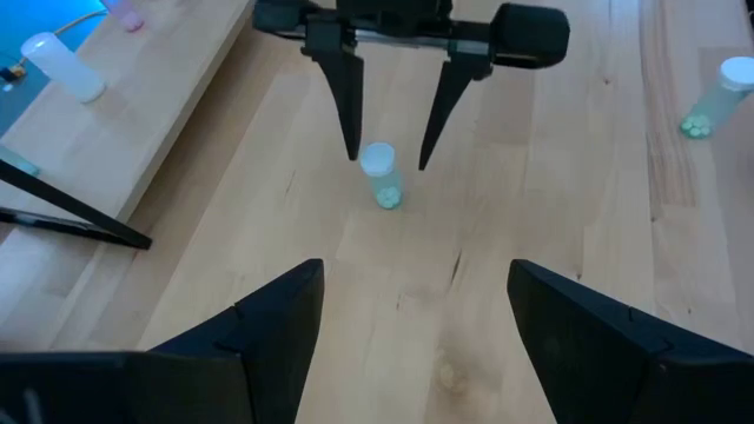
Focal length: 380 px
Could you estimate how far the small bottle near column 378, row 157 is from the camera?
About 0.283 metres.
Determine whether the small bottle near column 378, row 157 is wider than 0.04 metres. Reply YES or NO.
NO.
